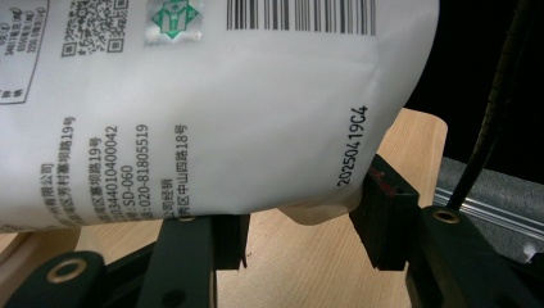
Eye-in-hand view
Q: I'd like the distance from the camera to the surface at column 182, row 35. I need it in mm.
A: 57 millimeters
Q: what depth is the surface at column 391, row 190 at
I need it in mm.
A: 71 millimeters
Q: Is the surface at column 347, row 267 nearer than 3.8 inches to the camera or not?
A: no
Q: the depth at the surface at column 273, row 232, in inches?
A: 8 inches
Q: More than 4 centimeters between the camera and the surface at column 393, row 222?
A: yes
